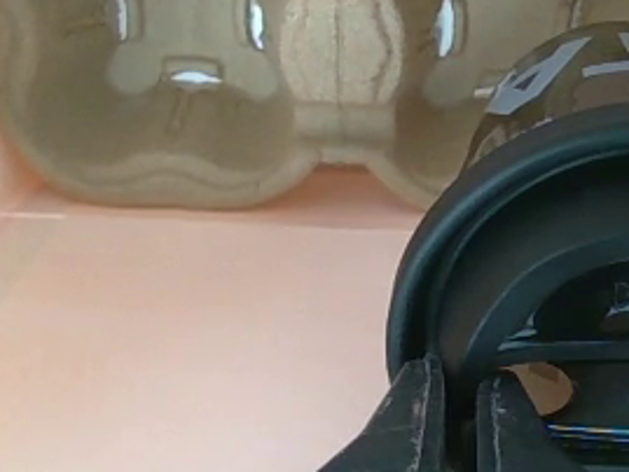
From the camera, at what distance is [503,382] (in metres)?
0.125

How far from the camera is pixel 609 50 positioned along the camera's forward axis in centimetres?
16.4

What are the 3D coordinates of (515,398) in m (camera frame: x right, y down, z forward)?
(0.026, 0.021, 0.117)

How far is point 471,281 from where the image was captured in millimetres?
135

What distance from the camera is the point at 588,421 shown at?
0.462 ft

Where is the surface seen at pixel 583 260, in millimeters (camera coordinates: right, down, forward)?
(37, 3, 122)

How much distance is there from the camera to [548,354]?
5.15 inches

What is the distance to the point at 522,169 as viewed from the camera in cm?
13.0

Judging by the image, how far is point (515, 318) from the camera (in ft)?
0.419

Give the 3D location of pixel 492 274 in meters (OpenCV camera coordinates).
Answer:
(0.026, 0.006, 0.130)

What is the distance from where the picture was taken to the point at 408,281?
0.143m

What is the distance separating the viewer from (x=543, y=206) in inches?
5.12
